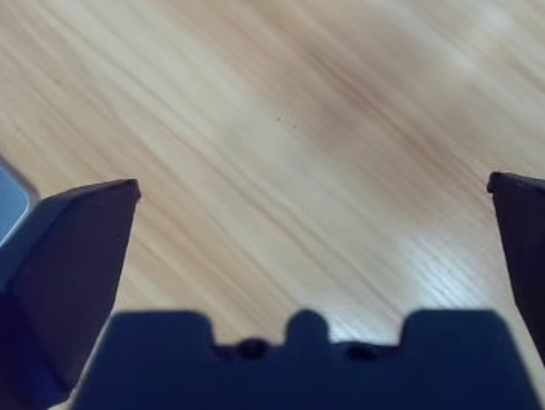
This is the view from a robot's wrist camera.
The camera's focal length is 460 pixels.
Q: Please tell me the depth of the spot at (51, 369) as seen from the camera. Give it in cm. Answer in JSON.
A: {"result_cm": 8.6}
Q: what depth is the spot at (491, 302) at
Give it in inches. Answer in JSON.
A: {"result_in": 9.2}
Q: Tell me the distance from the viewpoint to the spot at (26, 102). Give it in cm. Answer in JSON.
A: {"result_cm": 30.1}
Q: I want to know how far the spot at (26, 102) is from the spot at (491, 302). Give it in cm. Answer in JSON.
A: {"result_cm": 30.1}
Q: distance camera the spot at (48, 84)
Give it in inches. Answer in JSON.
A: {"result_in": 11.7}
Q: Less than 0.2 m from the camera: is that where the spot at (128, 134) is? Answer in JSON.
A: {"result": false}
